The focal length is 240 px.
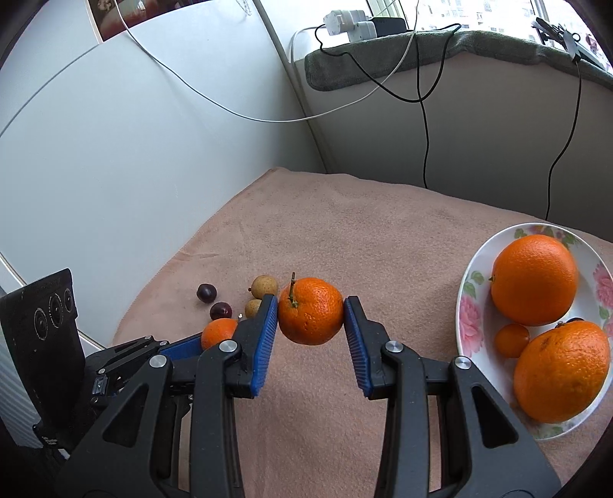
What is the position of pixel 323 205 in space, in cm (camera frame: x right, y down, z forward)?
(2.0, -4.8, 31.1)

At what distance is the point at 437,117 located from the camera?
29.1 cm

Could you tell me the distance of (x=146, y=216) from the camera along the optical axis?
0.300 metres

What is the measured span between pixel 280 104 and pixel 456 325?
1.567 feet

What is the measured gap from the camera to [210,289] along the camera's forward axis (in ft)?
0.854

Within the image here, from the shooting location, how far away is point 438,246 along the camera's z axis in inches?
8.06

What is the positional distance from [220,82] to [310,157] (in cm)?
27.4

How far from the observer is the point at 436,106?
0.918 ft

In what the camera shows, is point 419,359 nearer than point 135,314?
Yes

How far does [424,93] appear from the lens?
277mm

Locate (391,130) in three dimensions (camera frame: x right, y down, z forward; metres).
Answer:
(0.148, -0.198, 0.368)

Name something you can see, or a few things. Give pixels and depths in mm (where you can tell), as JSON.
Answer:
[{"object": "stem", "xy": [290, 295], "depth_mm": 116}, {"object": "small orange fruit", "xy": [512, 340]}, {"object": "floral bowl", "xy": [469, 307], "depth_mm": 132}]

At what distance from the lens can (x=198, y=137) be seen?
1.079 feet

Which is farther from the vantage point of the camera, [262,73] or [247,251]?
[262,73]

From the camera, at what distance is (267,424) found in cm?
14.3

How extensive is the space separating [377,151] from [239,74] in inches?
11.95

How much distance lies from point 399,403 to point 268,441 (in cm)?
14.8

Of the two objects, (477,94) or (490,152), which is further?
(490,152)
